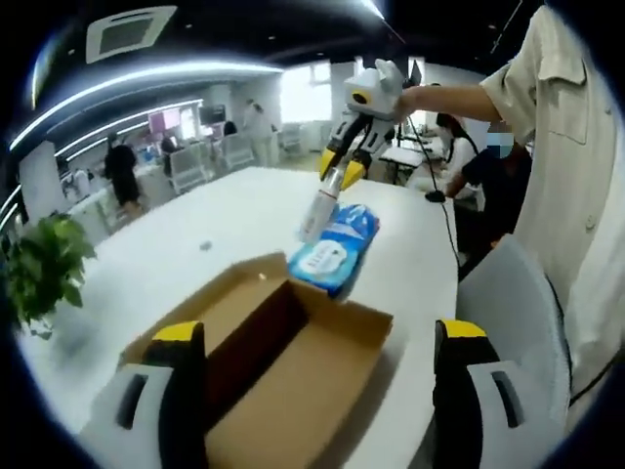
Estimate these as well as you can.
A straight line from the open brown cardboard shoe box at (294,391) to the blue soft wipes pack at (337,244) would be 29.8 centimetres long.
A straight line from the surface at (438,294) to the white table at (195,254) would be 58.0 centimetres long.
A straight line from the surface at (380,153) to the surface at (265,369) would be 35.6 centimetres long.
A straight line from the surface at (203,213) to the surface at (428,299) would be 75.2 centimetres long.
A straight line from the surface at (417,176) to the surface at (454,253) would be 158.0 centimetres long.
